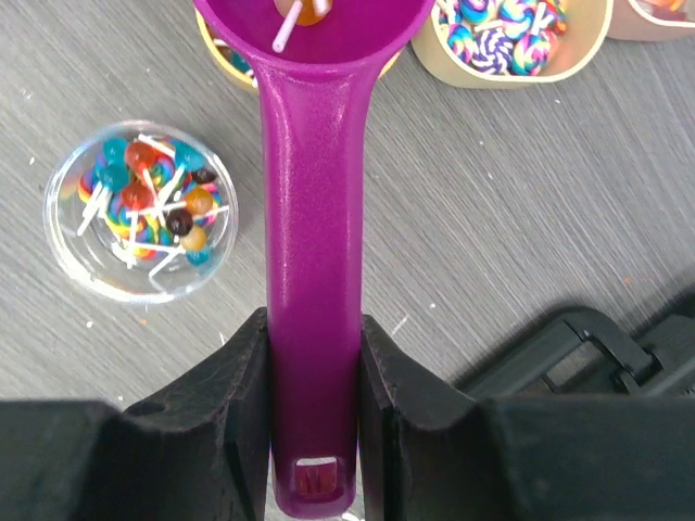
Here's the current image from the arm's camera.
Please compute the straight-line distance between the surface at x=290, y=218 and the surface at x=131, y=228. Answer: A straight line from the surface at x=290, y=218 to the surface at x=131, y=228 would be 15.7cm long.
Please compute the straight-line distance between the surface at x=392, y=88 and the surface at x=404, y=409. Answer: A straight line from the surface at x=392, y=88 to the surface at x=404, y=409 would be 24.4cm long.
Please compute the straight-line distance between the surface at x=25, y=54 and the surface at x=646, y=150. Answer: A straight line from the surface at x=25, y=54 to the surface at x=646, y=150 would be 38.4cm long.
